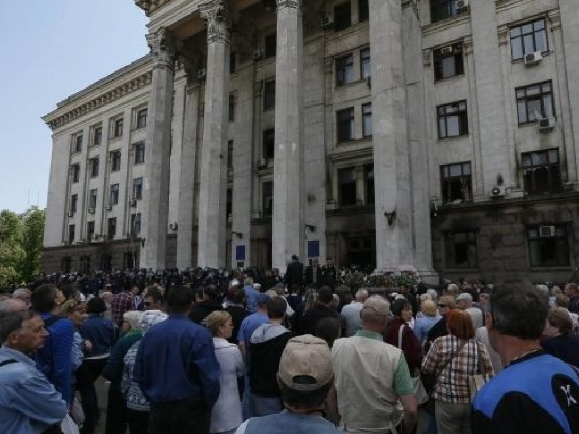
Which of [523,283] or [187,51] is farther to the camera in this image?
[187,51]

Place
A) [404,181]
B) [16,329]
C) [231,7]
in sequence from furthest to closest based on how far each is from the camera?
[231,7]
[404,181]
[16,329]

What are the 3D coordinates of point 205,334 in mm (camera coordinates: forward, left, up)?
(4435, 873, -1222)

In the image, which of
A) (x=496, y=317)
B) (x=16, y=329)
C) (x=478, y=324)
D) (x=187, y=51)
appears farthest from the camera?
(x=187, y=51)

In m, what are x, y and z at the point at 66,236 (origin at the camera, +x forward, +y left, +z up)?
(46.75, 24.10, -2.09)

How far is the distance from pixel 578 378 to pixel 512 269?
20021 mm

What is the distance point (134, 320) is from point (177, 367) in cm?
181

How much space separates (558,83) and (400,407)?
21.6 meters

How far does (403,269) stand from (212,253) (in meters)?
11.7

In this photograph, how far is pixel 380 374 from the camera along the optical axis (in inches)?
147

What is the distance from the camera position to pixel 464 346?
4567mm

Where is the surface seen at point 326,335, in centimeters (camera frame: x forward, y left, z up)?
(480, -43, -135)

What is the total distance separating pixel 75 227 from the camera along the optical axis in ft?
151

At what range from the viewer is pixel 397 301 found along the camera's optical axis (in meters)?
6.47

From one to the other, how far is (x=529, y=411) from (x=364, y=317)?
209cm

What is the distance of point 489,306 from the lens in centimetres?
252

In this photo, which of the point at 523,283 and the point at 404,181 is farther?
the point at 404,181

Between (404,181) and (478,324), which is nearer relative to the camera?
(478,324)

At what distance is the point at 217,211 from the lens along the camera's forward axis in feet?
84.3

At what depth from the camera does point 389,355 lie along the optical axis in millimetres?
3748

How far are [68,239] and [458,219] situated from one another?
134 ft

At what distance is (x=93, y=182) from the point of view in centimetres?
4484

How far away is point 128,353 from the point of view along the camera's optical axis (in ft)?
17.4
